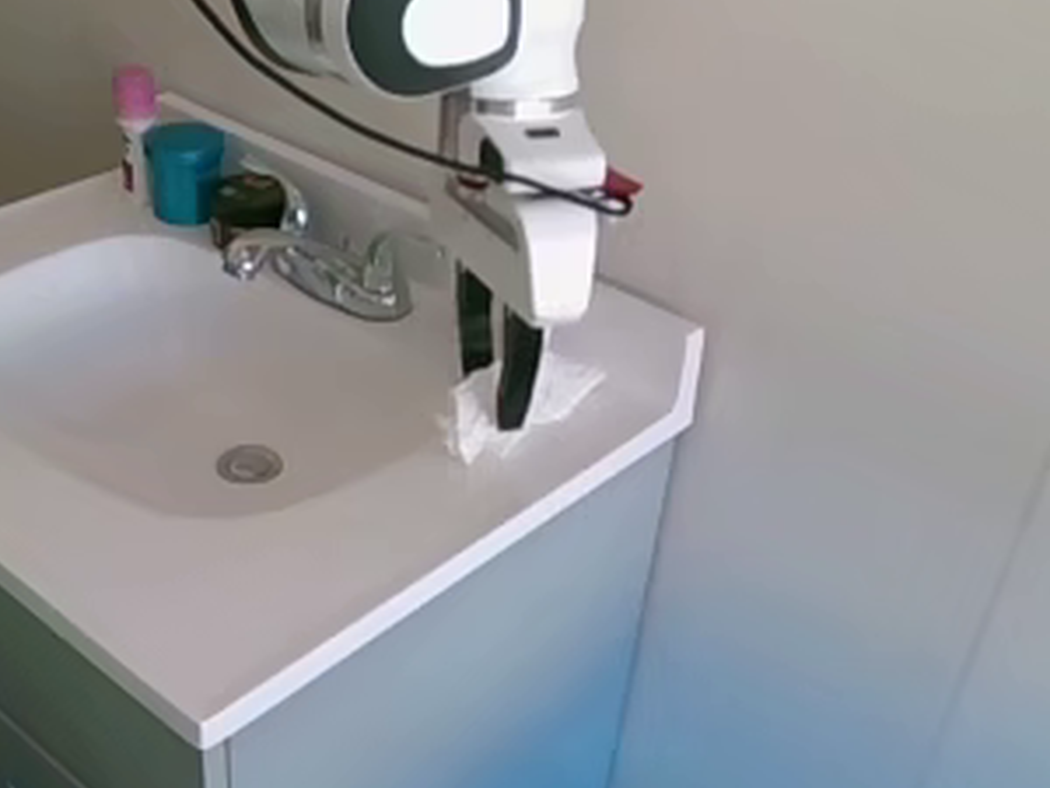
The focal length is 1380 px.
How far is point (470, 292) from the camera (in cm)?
95.1
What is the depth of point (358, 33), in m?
0.748
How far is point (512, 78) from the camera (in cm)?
81.7
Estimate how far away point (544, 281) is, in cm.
81.5
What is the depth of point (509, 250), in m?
0.848
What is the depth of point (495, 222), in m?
0.872
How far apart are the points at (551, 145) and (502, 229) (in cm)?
7.0
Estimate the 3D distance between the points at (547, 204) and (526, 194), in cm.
1.4
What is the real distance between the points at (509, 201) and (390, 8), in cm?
13.5
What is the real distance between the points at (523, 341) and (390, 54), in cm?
21.4
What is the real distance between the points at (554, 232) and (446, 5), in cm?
14.4
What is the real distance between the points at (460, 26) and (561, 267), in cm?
15.1
